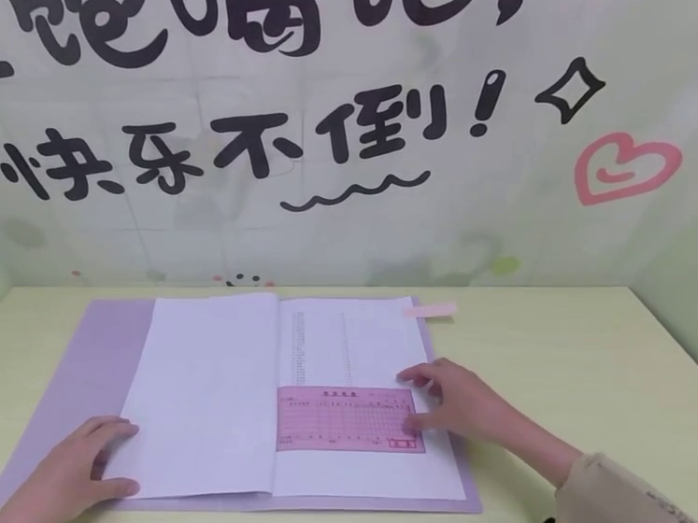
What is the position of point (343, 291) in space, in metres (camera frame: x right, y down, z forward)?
(-0.010, 0.051, 0.722)

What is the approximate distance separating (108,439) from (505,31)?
0.632 m

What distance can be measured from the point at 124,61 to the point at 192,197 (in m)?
0.206

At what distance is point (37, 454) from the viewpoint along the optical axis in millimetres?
482

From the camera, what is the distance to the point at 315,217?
2.094 ft

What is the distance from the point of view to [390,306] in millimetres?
697

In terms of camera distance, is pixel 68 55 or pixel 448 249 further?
pixel 448 249

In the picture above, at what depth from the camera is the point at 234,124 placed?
0.508 m

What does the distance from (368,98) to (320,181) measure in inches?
5.30

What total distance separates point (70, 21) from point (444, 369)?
1.868 feet

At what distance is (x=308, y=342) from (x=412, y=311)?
16.7 centimetres

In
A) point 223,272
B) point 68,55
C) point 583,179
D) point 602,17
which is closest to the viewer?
point 68,55

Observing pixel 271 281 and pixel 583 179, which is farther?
pixel 271 281

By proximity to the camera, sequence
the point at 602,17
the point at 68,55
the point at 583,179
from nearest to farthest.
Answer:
the point at 68,55 < the point at 602,17 < the point at 583,179

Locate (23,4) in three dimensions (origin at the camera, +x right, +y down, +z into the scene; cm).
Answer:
(-31.8, -27.9, 38.2)

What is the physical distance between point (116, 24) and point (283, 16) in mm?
168

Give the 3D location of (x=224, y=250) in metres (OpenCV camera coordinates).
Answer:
(-0.189, -0.019, 0.662)

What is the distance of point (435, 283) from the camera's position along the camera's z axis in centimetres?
74.4

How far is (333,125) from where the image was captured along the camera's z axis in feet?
1.743

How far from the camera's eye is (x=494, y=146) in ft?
1.903

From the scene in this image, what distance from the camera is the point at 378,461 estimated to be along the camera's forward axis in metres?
0.512

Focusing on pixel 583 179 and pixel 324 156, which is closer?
pixel 324 156

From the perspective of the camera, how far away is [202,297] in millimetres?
682
